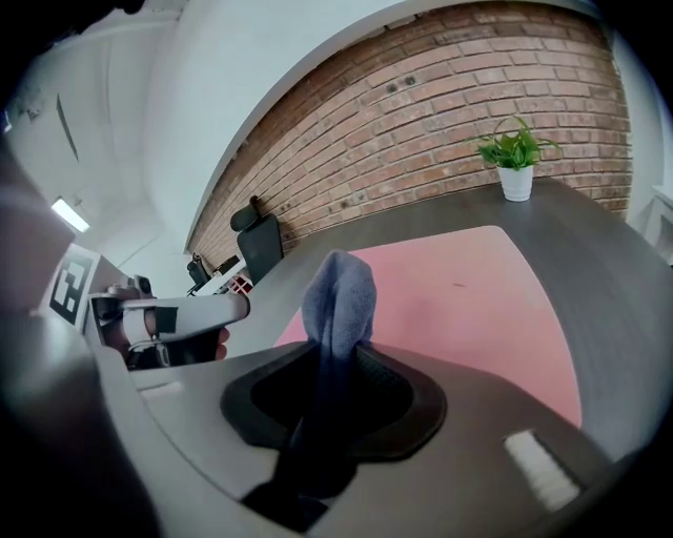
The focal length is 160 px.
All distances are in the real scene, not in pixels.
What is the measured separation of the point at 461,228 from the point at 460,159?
336 millimetres

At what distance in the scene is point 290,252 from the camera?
31.45 inches

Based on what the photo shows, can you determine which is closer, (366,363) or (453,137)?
(366,363)

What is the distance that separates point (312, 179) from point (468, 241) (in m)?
0.703

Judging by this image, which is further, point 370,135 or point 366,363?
point 370,135

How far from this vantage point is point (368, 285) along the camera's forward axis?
11.2 centimetres

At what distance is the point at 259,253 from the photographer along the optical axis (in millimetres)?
1017

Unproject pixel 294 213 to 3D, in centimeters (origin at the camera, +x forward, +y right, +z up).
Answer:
(91.1, -25.3, 29.5)

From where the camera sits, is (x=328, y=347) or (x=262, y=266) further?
(x=262, y=266)

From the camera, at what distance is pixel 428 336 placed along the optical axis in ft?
0.584

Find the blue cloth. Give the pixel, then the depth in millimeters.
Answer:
(340,290), 112 millimeters

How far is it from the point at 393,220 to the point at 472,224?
0.267 m

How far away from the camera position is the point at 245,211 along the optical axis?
37.30 inches

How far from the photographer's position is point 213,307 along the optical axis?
107 mm

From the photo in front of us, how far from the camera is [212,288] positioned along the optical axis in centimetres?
116.6

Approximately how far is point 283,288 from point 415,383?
49.2 cm

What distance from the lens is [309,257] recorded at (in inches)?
24.00

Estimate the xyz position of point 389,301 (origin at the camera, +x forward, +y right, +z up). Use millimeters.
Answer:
(260, 89, -65)
